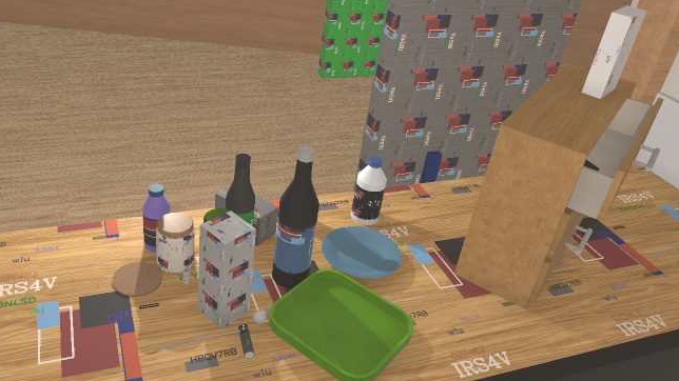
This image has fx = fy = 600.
Estimate depth: the plate at (361,252).

The distance from the camera to the plate at (361,252) is 1336 mm.

Camera distance of the jar at (175,242)?

The depth at the jar at (175,242) is 1148 mm.

Let me know the depth of the point at (481,127).

Looking through the camera, the point at (481,127) is about 2768 mm away.

The plate at (361,252) and the jar at (175,242): distance?

The distance of the plate at (361,252) from the jar at (175,242) is about 411 mm.

Give me the range from the camera to the battery at (246,341).

From where the picture was taken, the battery at (246,341) is about 1058 mm away.

The point at (511,226) or the point at (215,219), which one's closer?

Weighing the point at (215,219) against the point at (511,226) for camera distance, the nearer is the point at (215,219).

If I'm looking through this camera, how far away is the tray at (342,326)?

The range from the camera to the tray at (342,326) is 1144 mm.

